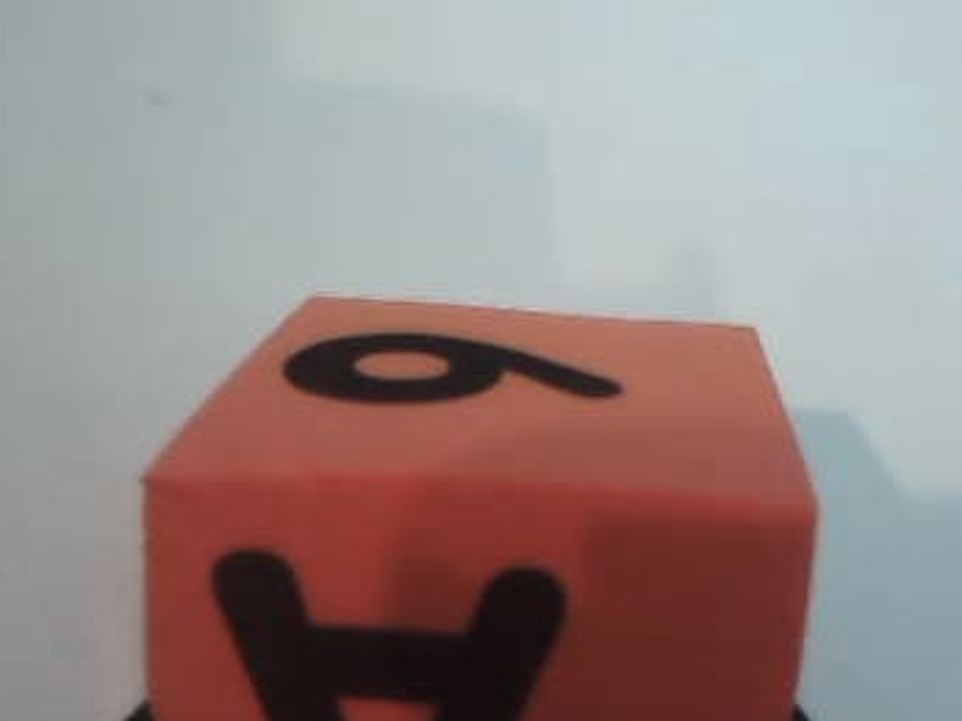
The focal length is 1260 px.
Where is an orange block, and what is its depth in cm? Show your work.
Position in the image: (481, 553)
Edges: (151, 611), (805, 611)
Span in pixels = 805 - 151 = 654 px
Actual span: about 4.7 cm
Distance from the camera = focal length * actual span / span in pixels = 1260 * 4.7 / 654 = 9.1 cm
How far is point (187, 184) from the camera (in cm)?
23.6
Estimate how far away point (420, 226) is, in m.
0.233
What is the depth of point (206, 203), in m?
0.235
